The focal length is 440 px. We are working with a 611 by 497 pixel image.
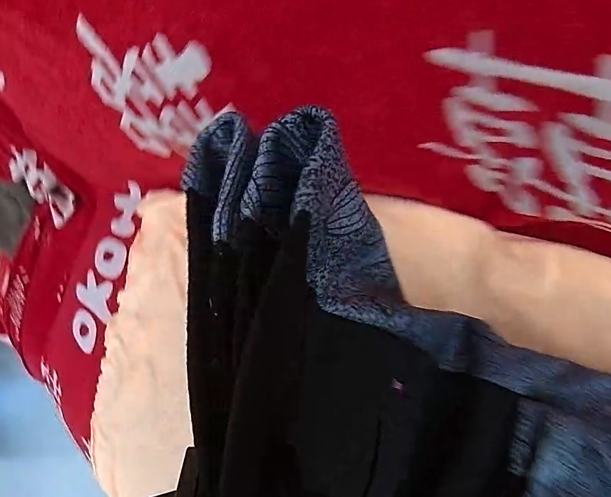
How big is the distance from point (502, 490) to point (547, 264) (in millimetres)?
164

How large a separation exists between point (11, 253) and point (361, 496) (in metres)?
1.303

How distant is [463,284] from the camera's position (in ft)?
1.101

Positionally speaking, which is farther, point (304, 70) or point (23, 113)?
point (23, 113)

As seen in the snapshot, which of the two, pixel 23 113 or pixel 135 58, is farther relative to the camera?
pixel 23 113

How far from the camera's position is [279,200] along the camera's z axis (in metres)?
0.127

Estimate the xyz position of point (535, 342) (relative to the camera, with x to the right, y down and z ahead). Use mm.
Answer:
(167, 57, 280)

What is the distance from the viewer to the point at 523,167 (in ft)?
0.838

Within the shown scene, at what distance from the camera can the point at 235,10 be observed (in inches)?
10.44

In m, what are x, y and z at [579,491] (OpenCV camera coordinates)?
(0.165, 0.123, 0.187)

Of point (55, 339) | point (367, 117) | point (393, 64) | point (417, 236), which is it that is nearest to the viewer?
point (393, 64)

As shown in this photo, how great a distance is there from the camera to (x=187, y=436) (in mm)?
437

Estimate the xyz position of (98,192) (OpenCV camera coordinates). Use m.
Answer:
(-0.419, -0.131, 0.833)

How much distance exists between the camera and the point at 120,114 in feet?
1.467

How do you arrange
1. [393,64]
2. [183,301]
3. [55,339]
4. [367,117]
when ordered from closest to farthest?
[393,64]
[367,117]
[183,301]
[55,339]

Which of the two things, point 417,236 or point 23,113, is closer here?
point 417,236

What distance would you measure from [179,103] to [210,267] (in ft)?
0.993

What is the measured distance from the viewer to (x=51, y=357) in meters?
0.754

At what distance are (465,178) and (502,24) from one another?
0.471 feet

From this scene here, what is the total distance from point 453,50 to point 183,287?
16.31 inches

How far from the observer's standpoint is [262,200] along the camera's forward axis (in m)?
0.126

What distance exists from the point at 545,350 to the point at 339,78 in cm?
23.0

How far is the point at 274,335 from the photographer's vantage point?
105 millimetres
